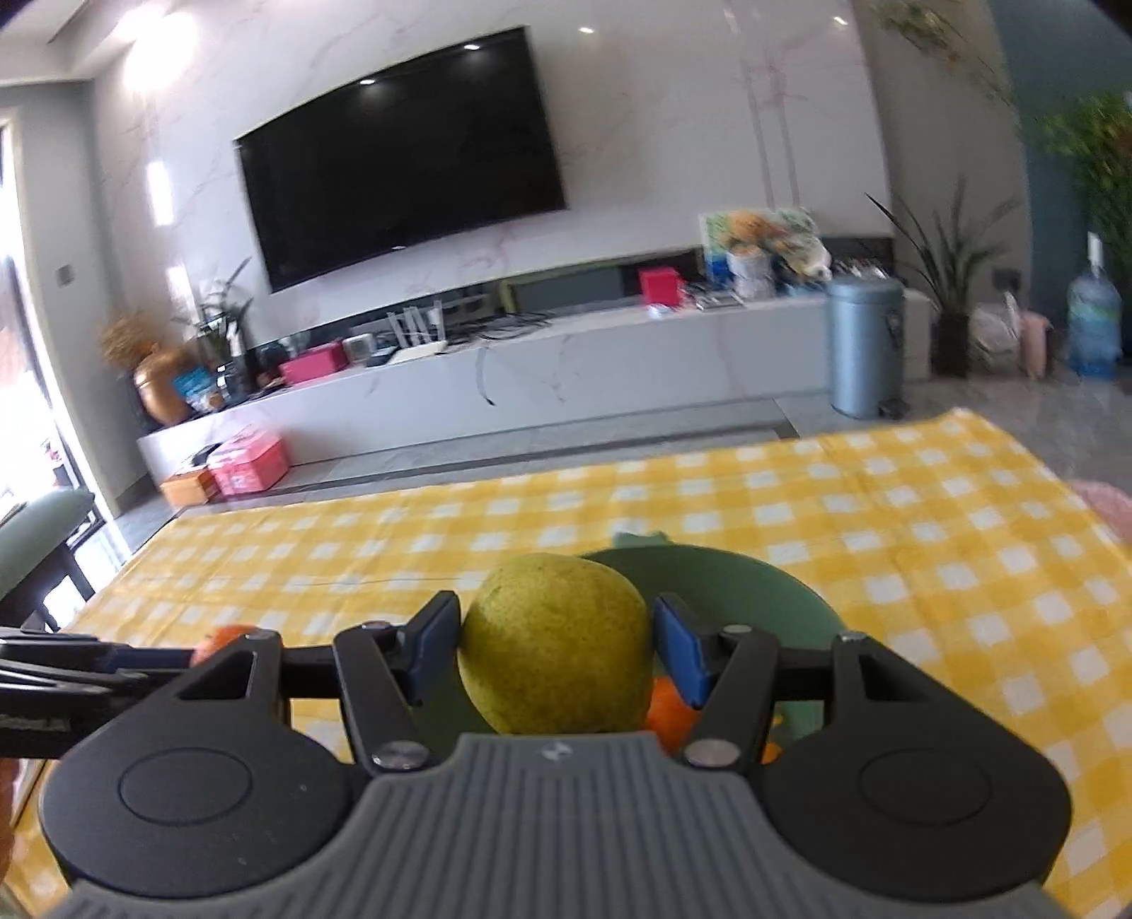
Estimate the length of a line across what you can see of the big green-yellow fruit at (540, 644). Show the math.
True size ≈ 4.7 cm
Edges: (460, 644), (651, 644)
Apparent size = 651 - 460 = 191 px
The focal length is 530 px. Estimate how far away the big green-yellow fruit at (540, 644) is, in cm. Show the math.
Depth = focal length × true size / apparent size = 530 × 4.7 / 191 = 13.0 cm
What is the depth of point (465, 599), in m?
0.408
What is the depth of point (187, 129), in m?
1.595
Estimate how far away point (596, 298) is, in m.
1.886
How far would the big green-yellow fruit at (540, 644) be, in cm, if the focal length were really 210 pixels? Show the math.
Depth = focal length × true size / apparent size = 210 × 4.7 / 191 = 5.2 cm
